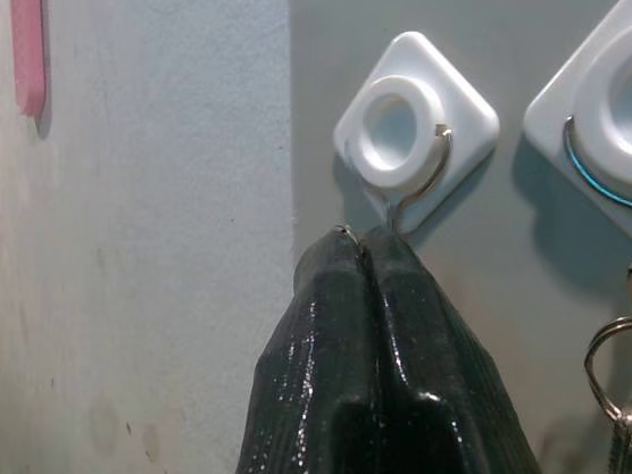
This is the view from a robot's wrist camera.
(1) How much distance separates the camera from the hook @ [414, 133]? (Use "null" if it's out of view.)
Solution: 11.3 cm
